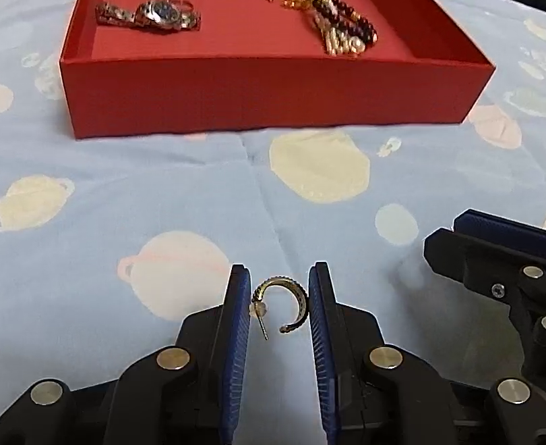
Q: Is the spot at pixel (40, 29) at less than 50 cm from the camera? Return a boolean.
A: True
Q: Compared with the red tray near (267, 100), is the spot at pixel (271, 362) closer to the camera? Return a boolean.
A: True
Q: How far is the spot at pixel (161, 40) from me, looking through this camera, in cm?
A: 24.9 cm
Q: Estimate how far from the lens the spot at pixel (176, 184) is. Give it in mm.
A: 191 mm
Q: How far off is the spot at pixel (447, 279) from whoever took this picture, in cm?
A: 18.8 cm
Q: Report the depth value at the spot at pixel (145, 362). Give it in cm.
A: 8.0 cm
